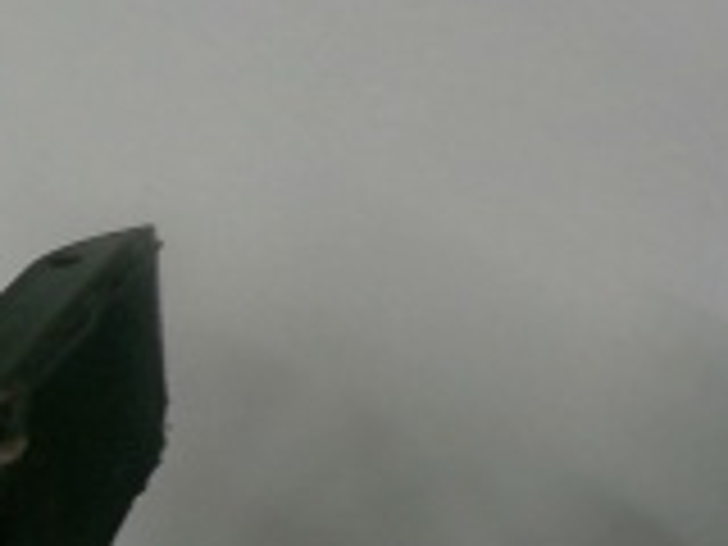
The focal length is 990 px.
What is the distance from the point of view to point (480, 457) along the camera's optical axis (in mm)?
127

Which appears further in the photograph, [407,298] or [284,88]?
[284,88]

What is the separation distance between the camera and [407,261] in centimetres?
14.7

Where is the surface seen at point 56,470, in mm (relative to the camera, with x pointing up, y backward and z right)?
(-14, -74, -22)

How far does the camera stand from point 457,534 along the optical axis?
0.121m

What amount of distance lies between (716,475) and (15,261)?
10.3 cm

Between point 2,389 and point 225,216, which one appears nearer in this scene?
point 2,389

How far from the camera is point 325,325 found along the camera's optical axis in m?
0.141

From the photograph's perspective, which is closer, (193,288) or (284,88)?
(193,288)

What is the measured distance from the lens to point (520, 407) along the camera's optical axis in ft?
0.432

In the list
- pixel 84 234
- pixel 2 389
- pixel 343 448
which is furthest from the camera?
pixel 84 234

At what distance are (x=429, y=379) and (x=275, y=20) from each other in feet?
0.267

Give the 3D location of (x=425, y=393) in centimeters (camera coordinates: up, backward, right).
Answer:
(-1.6, -13.3, 0.8)

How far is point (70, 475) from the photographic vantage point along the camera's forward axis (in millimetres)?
76

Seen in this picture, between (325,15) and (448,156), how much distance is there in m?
0.042

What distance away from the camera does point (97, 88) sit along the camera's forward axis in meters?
0.171

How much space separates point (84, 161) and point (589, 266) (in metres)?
0.082

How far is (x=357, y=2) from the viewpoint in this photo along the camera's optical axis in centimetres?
18.5

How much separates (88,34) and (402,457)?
0.101 meters

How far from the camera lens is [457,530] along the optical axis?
122 millimetres

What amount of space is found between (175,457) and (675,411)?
66 mm

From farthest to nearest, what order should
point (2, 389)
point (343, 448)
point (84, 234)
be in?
point (84, 234) > point (343, 448) > point (2, 389)

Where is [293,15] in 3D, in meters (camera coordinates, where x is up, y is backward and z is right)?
(0.048, -0.183, -0.013)
